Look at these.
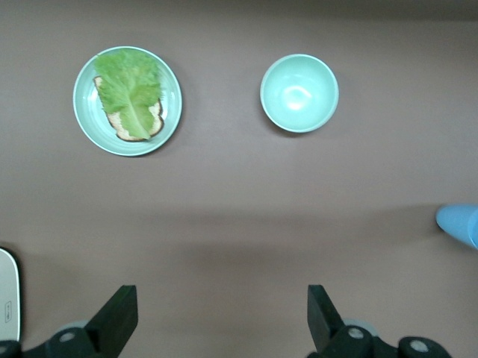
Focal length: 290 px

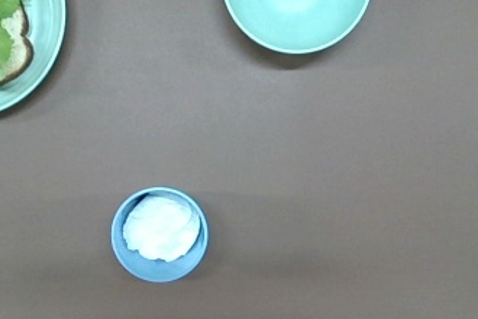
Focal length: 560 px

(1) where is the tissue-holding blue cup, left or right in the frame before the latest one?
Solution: right
